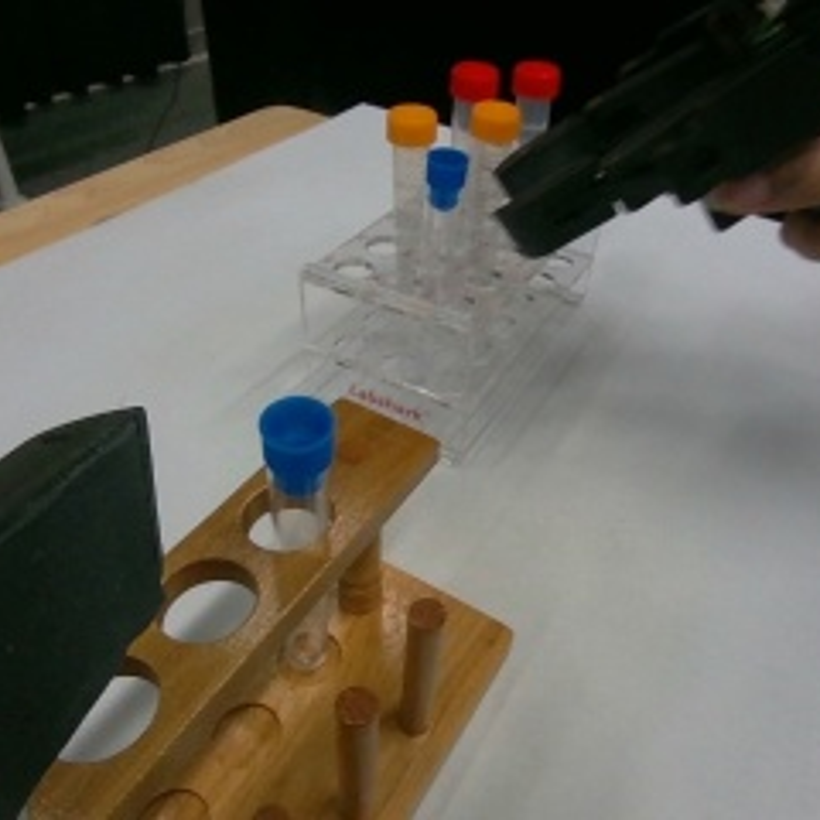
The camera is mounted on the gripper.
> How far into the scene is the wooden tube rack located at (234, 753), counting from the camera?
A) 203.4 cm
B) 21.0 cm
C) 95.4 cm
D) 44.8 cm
B
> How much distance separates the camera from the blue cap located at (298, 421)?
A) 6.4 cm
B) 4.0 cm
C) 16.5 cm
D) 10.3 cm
C
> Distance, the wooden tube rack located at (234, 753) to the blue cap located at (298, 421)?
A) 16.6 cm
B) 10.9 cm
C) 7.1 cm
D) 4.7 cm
B
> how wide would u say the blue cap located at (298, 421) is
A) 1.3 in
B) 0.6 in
B
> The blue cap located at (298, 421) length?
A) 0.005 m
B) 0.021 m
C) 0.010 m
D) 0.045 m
B
